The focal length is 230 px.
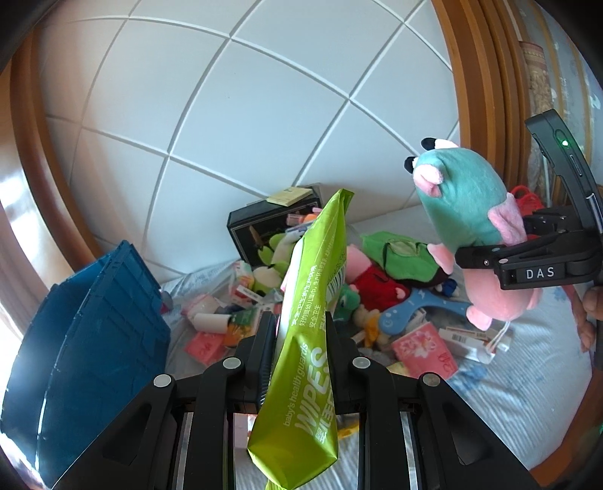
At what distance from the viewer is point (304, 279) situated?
10.8 centimetres

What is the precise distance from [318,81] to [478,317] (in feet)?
2.352

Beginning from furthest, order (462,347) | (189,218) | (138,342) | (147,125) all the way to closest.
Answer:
(189,218) > (147,125) > (138,342) > (462,347)

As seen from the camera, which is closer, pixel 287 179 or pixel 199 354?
pixel 199 354

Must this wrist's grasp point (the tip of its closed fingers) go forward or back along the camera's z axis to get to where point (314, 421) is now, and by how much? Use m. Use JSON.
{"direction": "back", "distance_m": 0.068}

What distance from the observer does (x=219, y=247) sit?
823 mm

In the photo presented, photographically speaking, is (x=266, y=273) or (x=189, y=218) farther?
(x=189, y=218)

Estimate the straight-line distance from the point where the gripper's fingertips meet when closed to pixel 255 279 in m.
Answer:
0.438

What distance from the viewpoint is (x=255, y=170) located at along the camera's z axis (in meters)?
0.695

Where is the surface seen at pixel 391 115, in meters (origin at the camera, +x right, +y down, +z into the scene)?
(0.322, -0.486, 0.643)

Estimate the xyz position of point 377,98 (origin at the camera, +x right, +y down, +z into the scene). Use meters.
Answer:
(0.264, -0.526, 0.603)

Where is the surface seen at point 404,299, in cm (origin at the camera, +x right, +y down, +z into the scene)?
(21.8, 8.6, 43.6)

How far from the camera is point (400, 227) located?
0.740 metres

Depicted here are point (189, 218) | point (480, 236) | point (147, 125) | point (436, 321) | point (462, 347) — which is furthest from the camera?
point (189, 218)

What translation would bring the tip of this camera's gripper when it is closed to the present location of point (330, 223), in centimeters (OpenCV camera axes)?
(1.8, -5.4, -0.6)

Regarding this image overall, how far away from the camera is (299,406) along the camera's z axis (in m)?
0.065

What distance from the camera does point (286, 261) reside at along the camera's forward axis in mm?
540

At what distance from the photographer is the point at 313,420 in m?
0.063

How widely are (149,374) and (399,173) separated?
0.967 meters

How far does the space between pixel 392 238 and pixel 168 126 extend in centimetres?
73.5

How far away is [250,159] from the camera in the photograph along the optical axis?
2.202 feet

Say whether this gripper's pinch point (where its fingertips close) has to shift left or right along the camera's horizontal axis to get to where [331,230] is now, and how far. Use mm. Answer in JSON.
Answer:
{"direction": "right", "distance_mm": 18}

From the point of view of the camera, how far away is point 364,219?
0.854 m

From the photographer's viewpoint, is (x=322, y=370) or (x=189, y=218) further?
(x=189, y=218)

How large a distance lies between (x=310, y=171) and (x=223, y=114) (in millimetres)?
336

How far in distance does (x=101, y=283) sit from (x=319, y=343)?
18.41 inches

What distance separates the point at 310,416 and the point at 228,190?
74.1cm
